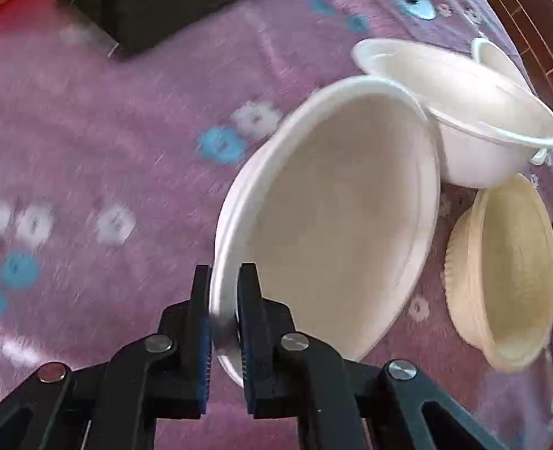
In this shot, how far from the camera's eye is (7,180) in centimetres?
12.8

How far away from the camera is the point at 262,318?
0.299 ft

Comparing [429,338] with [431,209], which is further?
[429,338]

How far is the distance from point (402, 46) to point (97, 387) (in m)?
0.253

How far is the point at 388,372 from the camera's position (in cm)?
7.2

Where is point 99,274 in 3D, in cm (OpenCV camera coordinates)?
(-7.9, 2.4, 14.1)

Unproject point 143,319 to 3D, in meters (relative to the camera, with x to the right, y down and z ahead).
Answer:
(-0.059, 0.044, 0.145)

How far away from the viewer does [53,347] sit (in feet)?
0.409

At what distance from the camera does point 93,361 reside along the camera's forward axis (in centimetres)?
13.1

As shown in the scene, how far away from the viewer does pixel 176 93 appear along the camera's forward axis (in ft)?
0.561

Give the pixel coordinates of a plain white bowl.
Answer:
(331, 216)

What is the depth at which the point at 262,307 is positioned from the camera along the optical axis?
0.095 m

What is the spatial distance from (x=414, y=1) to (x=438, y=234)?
259 millimetres

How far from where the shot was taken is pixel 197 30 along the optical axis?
0.601 ft

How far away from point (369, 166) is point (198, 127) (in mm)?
90

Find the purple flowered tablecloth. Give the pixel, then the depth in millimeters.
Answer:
(13, 143), 131 millimeters

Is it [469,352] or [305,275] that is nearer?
[305,275]

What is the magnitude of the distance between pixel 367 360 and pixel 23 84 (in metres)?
0.248

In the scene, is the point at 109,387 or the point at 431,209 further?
the point at 431,209
